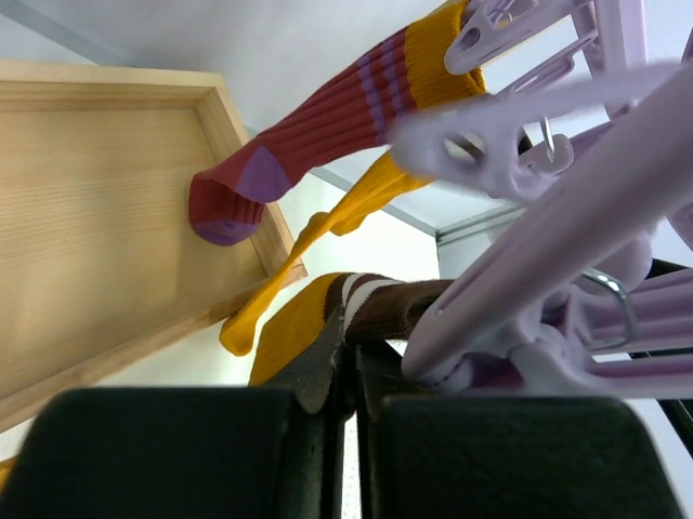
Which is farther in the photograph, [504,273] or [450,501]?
[504,273]

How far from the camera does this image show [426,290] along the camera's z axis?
0.373ft

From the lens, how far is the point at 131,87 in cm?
37.3

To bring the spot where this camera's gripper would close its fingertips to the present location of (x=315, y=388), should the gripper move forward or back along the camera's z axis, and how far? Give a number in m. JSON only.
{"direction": "back", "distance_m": 0.070}

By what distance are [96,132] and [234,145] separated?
12.7 centimetres

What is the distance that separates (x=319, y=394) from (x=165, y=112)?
0.445m

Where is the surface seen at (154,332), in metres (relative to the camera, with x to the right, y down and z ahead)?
(-0.158, 0.057, 0.337)

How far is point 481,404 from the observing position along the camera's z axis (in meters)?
0.033

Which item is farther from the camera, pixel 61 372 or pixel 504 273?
pixel 61 372

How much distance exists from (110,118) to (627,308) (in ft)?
1.439

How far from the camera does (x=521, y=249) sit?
69 mm

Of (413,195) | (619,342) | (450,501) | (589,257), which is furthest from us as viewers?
(413,195)

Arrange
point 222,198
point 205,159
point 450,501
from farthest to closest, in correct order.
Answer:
1. point 205,159
2. point 222,198
3. point 450,501

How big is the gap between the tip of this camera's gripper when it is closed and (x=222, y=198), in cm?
28.2

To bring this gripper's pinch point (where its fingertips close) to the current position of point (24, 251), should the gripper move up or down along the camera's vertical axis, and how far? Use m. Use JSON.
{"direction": "up", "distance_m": 0.026}

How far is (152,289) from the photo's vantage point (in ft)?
1.242

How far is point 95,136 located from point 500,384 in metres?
0.413

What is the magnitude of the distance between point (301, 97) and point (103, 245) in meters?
0.281

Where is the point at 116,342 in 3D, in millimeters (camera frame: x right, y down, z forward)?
(-193, 66, 344)

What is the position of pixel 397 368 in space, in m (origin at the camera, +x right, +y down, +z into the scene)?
(0.010, 0.023, 0.092)

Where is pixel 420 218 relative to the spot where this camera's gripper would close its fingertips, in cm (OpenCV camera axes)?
(13.1, -9.9, 65.6)

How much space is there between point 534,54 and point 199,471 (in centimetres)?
53.5

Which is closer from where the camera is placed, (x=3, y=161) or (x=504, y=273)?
(x=504, y=273)

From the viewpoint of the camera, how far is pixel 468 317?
0.078m

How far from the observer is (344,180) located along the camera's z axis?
660mm

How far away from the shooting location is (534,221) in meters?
0.067

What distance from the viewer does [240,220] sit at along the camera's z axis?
0.410 meters
